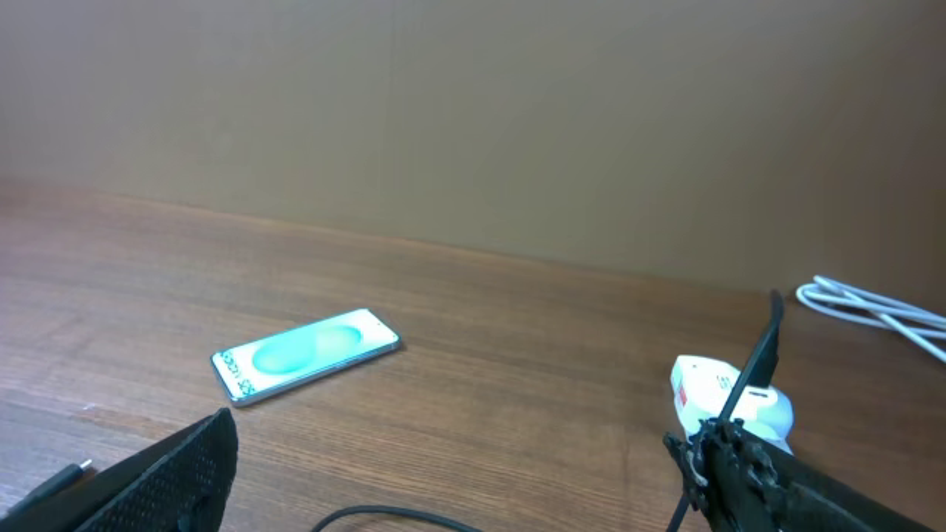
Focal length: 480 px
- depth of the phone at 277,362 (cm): 38.6
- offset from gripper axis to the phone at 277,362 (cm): left: 15.6; down: 16.1
